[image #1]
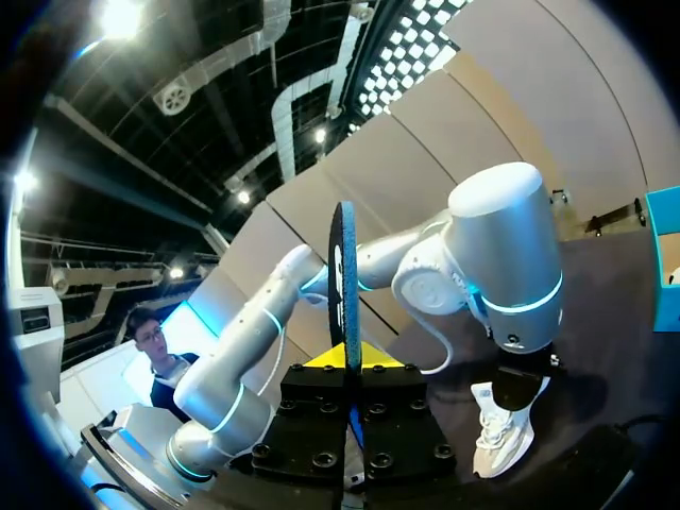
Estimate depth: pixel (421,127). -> 1.77 m.
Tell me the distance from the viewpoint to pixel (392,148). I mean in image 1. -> Somewhere near 1.84 m.
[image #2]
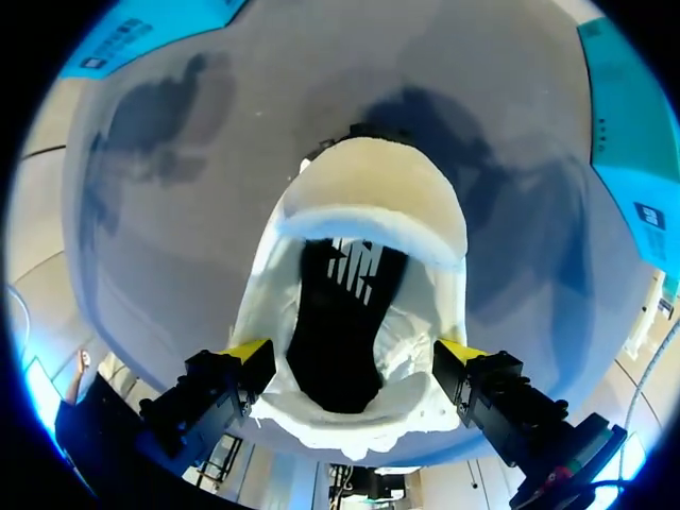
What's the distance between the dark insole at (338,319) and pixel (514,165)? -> Just about 0.18 m.
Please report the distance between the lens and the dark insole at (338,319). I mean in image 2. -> It's 0.13 m away.
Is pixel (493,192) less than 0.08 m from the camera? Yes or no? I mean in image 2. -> no
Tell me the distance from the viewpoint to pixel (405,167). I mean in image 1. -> It's about 1.88 m away.
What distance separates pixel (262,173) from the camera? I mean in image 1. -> I'd estimate 5.81 m.
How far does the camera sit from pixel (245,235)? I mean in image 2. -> Close to 0.17 m.
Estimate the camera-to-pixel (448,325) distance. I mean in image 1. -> Close to 0.78 m.
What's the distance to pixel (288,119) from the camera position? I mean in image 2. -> That's 0.13 m.
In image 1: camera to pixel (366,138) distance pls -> Around 1.82 m.
